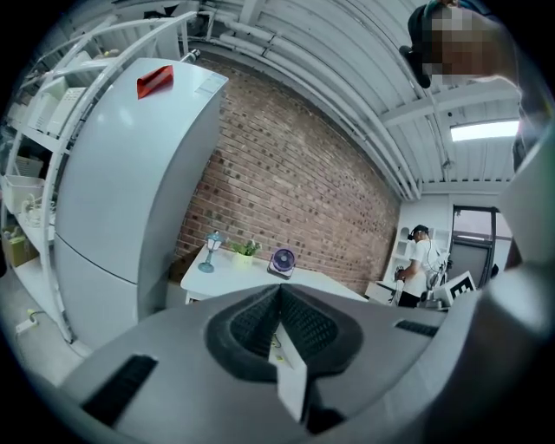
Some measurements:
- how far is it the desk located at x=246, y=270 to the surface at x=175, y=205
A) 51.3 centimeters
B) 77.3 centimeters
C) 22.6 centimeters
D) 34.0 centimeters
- A
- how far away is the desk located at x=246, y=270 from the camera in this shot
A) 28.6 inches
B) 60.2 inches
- A
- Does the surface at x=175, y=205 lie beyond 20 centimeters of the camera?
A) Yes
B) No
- A
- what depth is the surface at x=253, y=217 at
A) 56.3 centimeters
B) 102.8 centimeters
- B
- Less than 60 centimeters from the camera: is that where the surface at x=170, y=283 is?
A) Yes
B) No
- B
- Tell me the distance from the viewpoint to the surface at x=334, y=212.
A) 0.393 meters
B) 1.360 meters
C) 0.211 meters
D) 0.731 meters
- B
